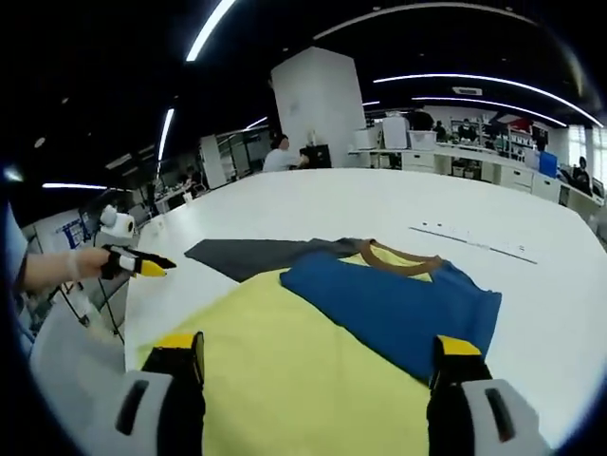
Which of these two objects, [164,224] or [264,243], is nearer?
[264,243]

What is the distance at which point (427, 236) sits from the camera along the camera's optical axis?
33.7 cm

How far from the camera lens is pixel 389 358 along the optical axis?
6.19 inches

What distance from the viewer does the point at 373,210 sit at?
0.482 meters

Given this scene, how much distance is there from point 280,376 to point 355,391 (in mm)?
72

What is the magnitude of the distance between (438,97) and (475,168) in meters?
2.490

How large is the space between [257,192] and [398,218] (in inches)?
28.09

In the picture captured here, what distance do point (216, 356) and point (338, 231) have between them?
0.324m

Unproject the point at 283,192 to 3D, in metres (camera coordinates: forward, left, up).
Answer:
(0.804, 0.125, 0.205)

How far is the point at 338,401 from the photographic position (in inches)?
4.99

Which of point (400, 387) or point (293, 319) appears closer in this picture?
point (400, 387)

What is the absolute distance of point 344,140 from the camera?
2601mm

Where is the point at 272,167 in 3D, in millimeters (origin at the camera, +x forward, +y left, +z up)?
(2103, 456, 831)

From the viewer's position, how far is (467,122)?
3.453m

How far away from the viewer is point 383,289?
0.238 meters

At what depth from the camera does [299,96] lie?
2.417 m

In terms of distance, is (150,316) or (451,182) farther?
(451,182)
